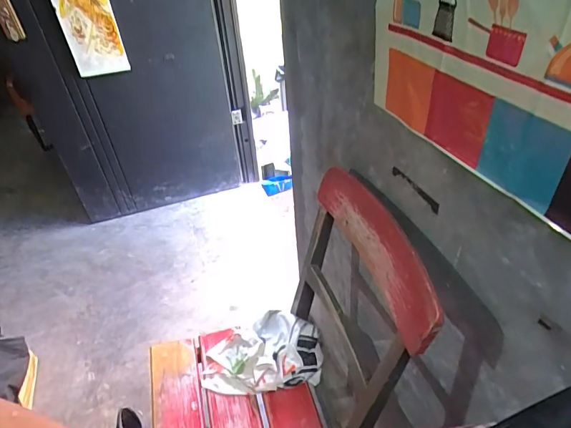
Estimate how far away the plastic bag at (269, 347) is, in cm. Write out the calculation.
Edge pixels: (201, 373), (323, 355)
True size ≈ 31.0 cm
Size in the image = √((323 - 201)² + (373 - 355)²) = 123 px
Focal length ≈ 410 px
Distance = focal length × true size / size in the image = 410 × 31.0 / 123 = 103.3 cm
